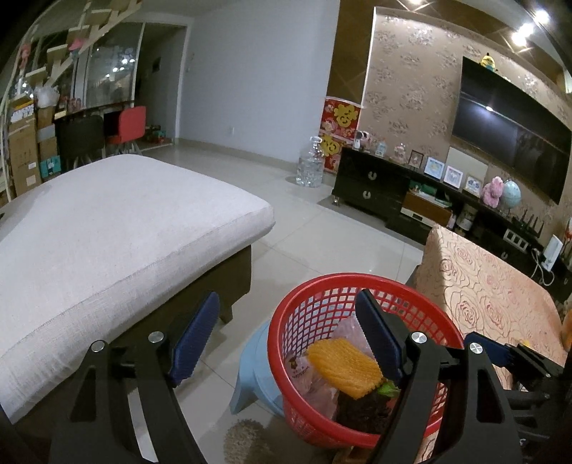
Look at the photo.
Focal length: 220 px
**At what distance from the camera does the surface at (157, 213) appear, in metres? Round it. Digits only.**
0.36

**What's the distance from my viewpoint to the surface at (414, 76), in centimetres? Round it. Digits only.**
118

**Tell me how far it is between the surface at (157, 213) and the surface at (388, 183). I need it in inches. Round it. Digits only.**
53

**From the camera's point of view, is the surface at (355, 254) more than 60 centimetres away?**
Yes.

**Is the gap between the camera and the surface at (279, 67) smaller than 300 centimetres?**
Yes.

